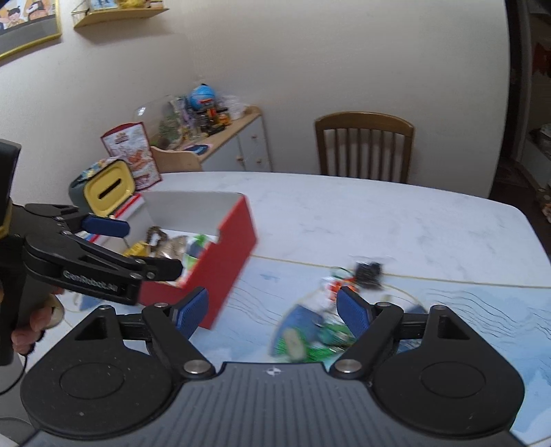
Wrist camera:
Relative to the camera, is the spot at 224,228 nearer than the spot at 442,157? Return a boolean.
true

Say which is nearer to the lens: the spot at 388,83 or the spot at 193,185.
the spot at 193,185

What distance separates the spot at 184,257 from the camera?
about 0.427 m

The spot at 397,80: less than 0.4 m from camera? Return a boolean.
false

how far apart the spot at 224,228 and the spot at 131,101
about 0.858 m

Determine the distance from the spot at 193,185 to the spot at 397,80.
about 0.974 m

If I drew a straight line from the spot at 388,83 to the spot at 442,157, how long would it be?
about 0.454 m

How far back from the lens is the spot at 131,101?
about 0.842 m

